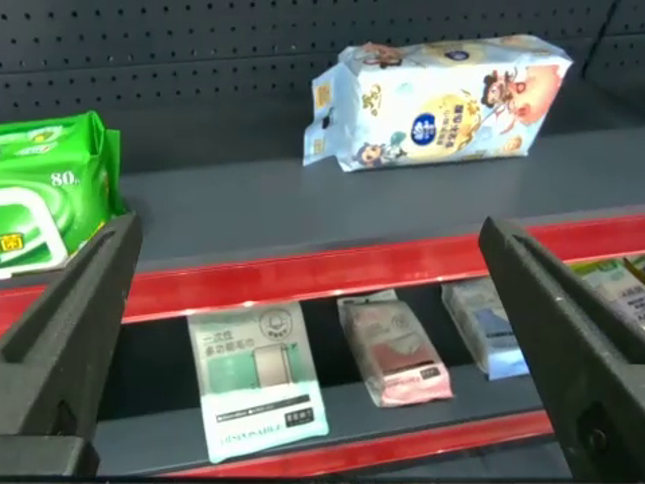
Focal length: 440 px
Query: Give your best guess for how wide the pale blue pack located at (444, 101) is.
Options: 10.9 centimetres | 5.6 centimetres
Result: 10.9 centimetres
